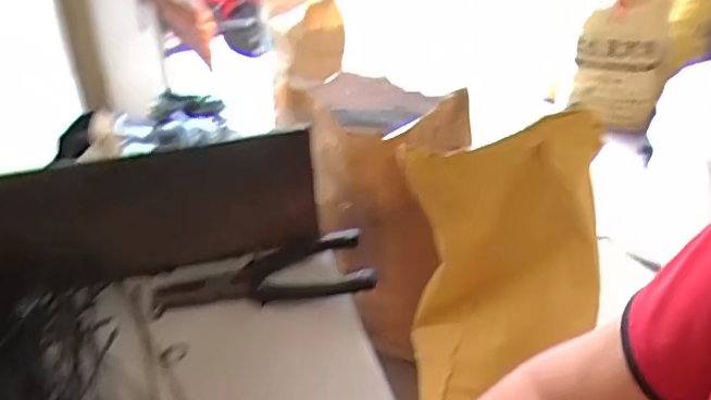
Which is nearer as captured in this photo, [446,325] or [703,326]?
[703,326]

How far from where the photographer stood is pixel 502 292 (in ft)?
4.025

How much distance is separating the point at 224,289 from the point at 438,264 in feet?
2.490

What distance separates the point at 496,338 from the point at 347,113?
0.564m

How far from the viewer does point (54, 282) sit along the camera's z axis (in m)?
0.524

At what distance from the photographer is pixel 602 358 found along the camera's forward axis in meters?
0.291

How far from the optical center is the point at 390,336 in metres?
1.367

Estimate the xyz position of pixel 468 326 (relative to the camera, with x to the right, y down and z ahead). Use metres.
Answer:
(0.226, 0.254, 1.224)

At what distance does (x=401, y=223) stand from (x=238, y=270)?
0.651 metres

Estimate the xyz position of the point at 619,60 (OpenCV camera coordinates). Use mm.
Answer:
(1116, -591, 2582)

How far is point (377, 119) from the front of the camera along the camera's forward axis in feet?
4.471

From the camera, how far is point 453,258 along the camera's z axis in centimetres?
118.9

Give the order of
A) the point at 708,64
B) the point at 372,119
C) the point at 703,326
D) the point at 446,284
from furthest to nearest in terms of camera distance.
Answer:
the point at 708,64 > the point at 372,119 > the point at 446,284 > the point at 703,326

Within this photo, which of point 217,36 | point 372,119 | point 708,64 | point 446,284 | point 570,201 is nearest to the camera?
point 570,201

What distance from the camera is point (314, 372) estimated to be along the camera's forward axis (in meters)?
0.470

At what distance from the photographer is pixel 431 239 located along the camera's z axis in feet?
3.816

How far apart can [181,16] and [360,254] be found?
1523mm

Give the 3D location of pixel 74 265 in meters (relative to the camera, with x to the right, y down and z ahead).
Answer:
(-0.244, 0.057, 0.529)

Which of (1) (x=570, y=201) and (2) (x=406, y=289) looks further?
(2) (x=406, y=289)

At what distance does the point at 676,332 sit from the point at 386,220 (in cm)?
90.3

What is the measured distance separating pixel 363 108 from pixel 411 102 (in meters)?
0.108

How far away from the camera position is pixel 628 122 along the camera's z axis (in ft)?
8.678

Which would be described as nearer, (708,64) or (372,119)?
(372,119)
